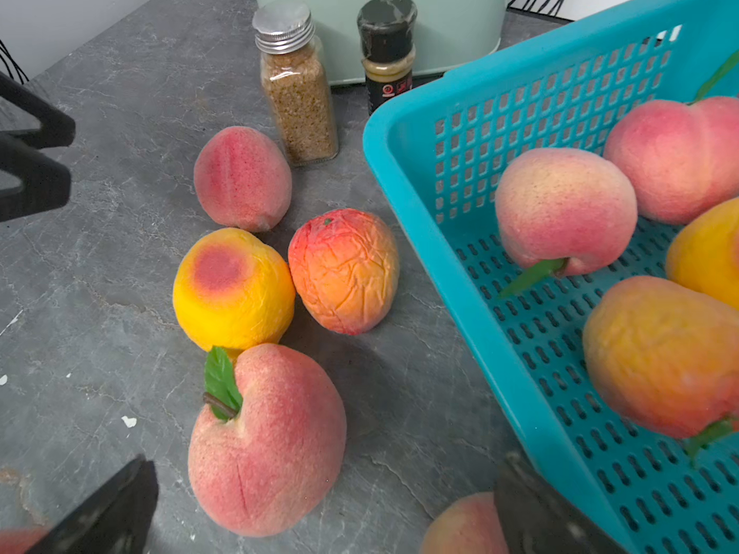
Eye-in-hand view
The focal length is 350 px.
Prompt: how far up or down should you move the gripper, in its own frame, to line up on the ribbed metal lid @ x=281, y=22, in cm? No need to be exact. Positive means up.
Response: 10

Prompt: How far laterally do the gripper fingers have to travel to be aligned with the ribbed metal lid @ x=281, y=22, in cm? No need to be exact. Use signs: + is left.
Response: 3

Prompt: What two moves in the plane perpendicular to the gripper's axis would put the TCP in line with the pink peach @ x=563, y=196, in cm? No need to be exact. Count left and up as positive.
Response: [-13, 2]

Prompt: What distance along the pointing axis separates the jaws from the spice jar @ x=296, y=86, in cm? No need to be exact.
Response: 22

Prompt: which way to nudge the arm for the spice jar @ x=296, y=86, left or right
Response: left

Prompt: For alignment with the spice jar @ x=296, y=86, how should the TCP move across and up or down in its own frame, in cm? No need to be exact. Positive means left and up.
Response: [2, 6]

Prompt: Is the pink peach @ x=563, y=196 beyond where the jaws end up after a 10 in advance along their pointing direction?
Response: Nope

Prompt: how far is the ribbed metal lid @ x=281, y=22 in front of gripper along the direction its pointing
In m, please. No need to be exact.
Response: 0.21

